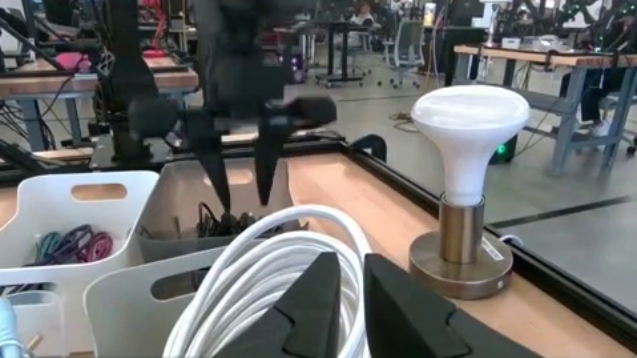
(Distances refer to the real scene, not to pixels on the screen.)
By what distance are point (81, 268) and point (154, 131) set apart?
12.5cm

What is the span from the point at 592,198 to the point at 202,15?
3051 mm

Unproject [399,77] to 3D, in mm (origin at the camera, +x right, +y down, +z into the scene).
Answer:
(1019, -1267, 5528)

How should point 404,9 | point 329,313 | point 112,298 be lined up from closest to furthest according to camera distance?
point 329,313 < point 112,298 < point 404,9

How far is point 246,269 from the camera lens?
27.6cm

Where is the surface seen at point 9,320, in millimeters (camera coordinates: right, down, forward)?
(-162, 74, 221)

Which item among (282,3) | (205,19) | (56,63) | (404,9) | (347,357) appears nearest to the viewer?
(347,357)

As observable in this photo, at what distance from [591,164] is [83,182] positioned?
384.0cm

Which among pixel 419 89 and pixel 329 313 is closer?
pixel 329 313

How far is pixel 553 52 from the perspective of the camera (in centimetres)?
302.3

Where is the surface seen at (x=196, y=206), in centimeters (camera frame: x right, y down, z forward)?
(-14.3, 3.3, 50.4)

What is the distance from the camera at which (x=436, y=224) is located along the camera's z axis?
0.535m

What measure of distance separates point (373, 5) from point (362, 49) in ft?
1.827

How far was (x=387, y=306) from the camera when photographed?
0.084 meters

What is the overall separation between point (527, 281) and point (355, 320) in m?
0.274

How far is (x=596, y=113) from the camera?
130.51 inches

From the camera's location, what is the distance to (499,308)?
0.377m

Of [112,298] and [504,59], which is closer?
[112,298]

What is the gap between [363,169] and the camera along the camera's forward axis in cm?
72.5

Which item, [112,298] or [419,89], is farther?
[419,89]

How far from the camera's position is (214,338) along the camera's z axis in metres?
0.262

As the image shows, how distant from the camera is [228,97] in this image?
36.6cm

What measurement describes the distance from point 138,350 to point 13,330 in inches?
4.05
